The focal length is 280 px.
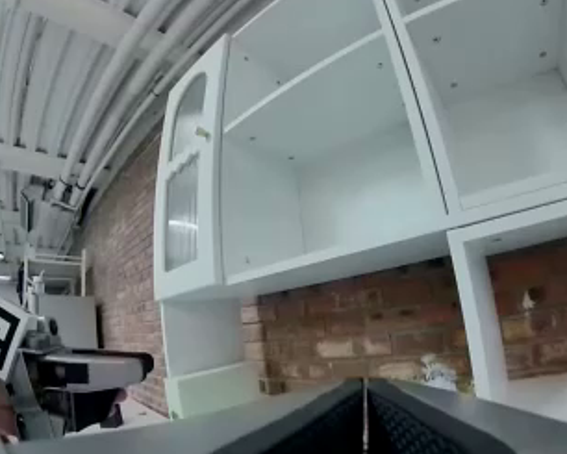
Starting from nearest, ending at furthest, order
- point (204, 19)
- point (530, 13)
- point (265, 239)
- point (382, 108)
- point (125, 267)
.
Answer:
1. point (530, 13)
2. point (382, 108)
3. point (265, 239)
4. point (204, 19)
5. point (125, 267)

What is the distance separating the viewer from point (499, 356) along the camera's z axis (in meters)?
0.329

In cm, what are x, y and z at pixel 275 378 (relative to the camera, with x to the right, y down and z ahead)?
(-4.5, 48.3, 84.5)

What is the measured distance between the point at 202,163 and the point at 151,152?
5.195 feet

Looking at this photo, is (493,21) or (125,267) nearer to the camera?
(493,21)

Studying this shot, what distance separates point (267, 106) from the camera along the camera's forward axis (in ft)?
1.817

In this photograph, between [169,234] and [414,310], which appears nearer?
[414,310]

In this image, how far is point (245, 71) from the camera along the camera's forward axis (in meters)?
0.742

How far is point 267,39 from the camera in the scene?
2.371 ft

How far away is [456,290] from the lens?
1.663 feet

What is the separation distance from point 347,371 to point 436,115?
63.8 centimetres

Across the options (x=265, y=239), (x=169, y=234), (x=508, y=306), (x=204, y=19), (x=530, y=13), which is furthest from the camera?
(x=204, y=19)

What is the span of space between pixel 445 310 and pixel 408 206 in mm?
244

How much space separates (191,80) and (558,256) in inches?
40.66

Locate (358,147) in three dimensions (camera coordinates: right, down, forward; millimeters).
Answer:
(179, -200, 667)

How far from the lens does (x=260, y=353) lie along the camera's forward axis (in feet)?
2.968

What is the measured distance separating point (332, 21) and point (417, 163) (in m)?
0.455

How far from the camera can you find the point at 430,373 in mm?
369

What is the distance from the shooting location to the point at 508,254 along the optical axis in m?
0.440

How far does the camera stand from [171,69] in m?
1.558

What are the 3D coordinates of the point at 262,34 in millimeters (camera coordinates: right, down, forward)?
(-82, -520, 707)

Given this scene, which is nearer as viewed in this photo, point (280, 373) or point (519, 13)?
point (519, 13)

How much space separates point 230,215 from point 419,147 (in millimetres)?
400
